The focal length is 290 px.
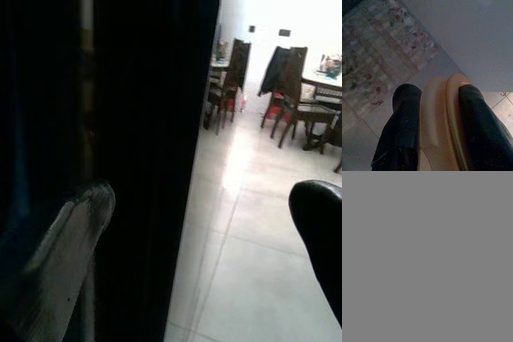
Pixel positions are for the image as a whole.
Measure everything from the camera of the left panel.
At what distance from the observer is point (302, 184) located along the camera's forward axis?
99 millimetres

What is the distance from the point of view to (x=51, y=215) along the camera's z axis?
0.07 meters

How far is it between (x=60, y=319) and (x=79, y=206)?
2.6 centimetres

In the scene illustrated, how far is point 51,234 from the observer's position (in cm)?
6.4

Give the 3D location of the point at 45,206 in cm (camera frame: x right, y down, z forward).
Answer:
(-3.2, 0.9, 7.3)

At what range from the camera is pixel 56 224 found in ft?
0.22

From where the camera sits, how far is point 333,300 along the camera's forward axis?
78 millimetres

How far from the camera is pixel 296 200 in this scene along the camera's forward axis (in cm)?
10.1

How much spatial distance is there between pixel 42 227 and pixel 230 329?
93.5 cm

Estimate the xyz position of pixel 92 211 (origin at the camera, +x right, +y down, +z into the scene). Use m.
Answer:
(-0.023, 0.012, 0.084)

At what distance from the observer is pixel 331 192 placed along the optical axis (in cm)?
8.2

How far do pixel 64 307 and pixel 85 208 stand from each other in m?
0.02

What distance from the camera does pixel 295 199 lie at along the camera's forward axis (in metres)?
0.10

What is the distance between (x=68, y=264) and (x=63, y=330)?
1.6cm
